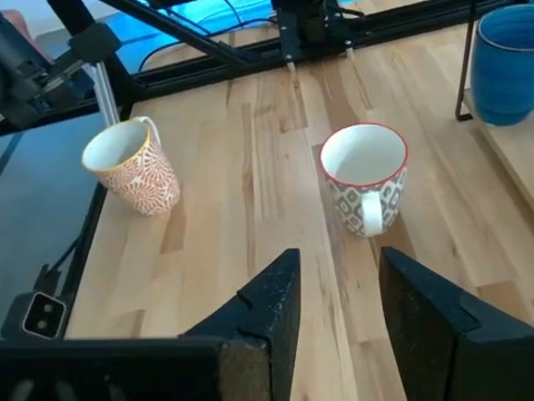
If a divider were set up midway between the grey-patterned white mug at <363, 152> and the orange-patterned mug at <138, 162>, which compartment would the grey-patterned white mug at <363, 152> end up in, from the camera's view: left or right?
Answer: right
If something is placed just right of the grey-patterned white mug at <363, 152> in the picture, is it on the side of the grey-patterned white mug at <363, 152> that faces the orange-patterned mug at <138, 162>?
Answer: no
